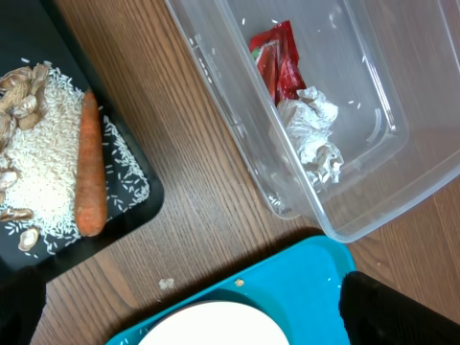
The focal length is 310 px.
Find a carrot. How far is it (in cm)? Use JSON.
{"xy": [91, 193], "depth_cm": 26.5}
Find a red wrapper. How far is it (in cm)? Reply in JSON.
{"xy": [274, 52], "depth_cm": 29.0}
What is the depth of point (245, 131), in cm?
31.6
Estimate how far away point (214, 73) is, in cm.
30.4
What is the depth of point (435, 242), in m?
0.399
